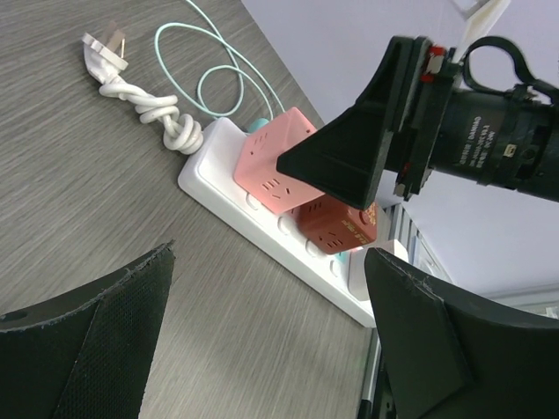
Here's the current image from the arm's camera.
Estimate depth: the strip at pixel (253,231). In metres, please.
0.313 metres
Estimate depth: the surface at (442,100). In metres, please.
0.199 metres
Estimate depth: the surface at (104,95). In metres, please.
0.258 metres
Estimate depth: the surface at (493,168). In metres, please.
0.208 metres
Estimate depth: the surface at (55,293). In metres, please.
0.199 metres
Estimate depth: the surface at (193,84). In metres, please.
0.340 metres
